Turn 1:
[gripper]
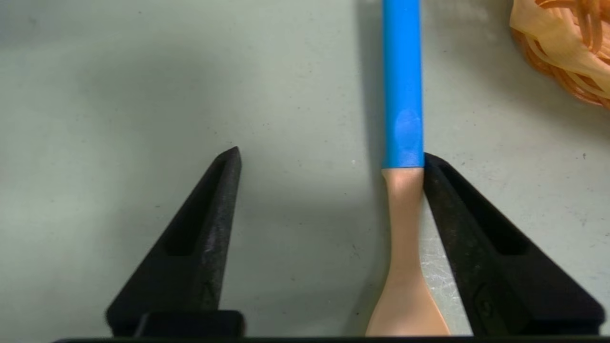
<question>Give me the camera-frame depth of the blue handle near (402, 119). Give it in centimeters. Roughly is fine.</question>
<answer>Roughly 11 centimetres from the viewpoint.</answer>
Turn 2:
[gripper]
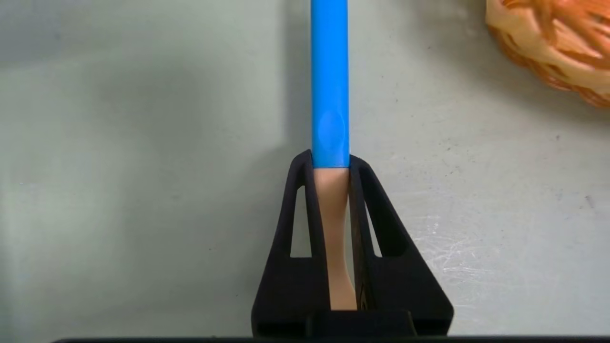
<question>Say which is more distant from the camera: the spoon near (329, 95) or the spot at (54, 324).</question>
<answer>I think the spot at (54, 324).</answer>
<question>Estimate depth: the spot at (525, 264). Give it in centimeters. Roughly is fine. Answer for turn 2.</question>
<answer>14 centimetres or so.</answer>
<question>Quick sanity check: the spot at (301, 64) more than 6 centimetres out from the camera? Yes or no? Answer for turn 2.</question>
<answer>yes</answer>
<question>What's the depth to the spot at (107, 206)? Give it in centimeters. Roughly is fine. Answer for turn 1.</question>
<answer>That's 12 centimetres.</answer>
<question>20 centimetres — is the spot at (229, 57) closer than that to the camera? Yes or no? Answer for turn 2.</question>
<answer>yes</answer>
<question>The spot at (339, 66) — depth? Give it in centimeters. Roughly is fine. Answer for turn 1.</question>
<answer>Maybe 12 centimetres.</answer>
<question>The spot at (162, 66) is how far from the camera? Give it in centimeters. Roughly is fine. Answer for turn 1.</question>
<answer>About 12 centimetres from the camera.</answer>
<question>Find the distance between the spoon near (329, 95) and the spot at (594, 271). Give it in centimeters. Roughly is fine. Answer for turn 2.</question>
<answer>roughly 15 centimetres</answer>
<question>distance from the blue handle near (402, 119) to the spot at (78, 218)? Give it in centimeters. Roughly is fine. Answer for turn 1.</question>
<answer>approx 13 centimetres</answer>
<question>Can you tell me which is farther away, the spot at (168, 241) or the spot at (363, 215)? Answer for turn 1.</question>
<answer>The spot at (363, 215) is the farther one.</answer>
